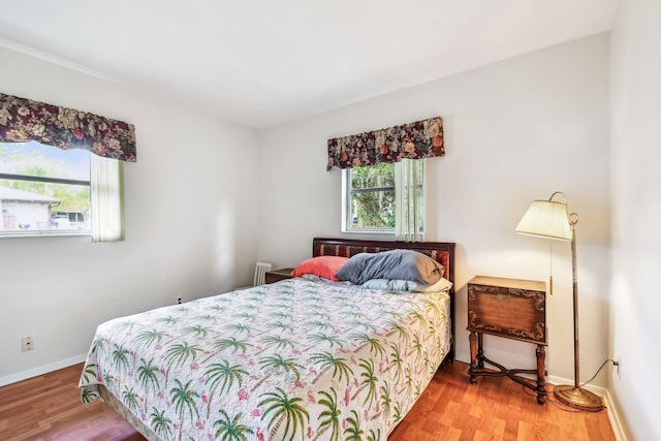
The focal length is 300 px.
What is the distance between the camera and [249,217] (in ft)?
13.9

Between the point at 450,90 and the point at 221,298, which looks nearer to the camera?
the point at 221,298

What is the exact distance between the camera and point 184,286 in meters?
3.48

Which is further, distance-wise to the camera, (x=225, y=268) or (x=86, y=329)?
(x=225, y=268)

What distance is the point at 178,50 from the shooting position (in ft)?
7.89

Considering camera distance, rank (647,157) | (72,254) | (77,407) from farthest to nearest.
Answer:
(72,254) > (77,407) > (647,157)

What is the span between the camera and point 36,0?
1864 millimetres

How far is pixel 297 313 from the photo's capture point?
1.96 meters

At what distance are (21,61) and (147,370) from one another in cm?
271

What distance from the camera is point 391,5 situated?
6.31ft

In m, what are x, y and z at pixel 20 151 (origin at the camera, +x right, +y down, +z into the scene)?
(-2.49, -0.56, 2.41)

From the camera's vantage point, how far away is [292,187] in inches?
157

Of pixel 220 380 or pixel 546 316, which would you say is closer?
pixel 220 380

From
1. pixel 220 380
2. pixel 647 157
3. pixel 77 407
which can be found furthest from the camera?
pixel 77 407

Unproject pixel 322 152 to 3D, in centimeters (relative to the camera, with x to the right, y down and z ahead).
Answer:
(-10, -84, 371)

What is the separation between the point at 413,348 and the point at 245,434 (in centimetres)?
111

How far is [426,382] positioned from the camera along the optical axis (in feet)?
6.50

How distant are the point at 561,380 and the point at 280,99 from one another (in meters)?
3.63

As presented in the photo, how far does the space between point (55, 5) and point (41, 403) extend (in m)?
2.65

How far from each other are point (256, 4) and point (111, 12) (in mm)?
980

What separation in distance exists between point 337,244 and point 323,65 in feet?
5.99

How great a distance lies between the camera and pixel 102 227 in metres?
2.75

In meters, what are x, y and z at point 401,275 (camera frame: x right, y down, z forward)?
(0.58, 0.45, 2.47)
